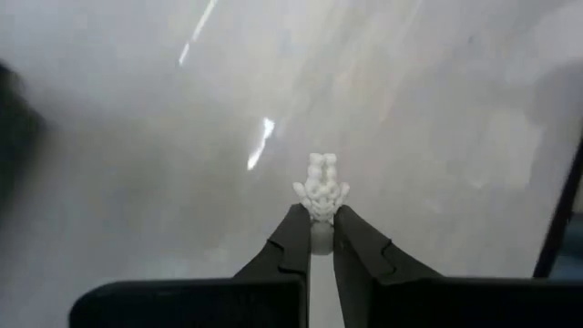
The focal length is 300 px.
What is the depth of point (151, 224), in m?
0.14
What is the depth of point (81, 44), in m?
0.13
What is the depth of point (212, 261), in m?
0.14
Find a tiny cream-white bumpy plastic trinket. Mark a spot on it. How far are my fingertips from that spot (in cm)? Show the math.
Where the fingertips would meet: pixel (321, 218), depth ≈ 11.0 cm
Tiny cream-white bumpy plastic trinket: pixel (320, 186), depth ≈ 10.2 cm
Forward = object depth - fingertip depth = 10.2 - 11.0 = -0.8 cm
Right of the fingertips ≈ -0.1 cm
Down from the fingertips ≈ -1.2 cm
Distance = √(forward² + right² + down²) = √((-0.8)² + (-0.1)² + (-1.2)²) = 1.4 cm
